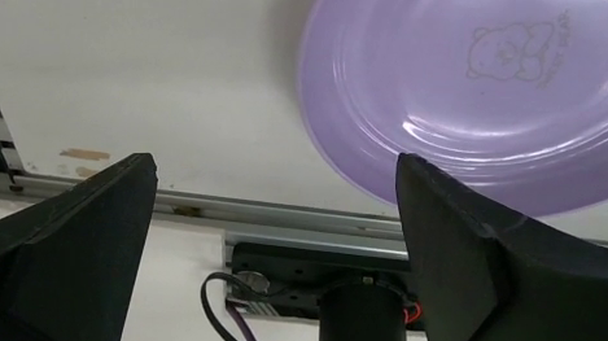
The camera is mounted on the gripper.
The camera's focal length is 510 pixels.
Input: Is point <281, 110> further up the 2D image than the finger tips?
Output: yes
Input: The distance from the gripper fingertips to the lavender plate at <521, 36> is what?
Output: roughly 14.5 cm
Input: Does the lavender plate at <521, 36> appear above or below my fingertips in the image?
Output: above
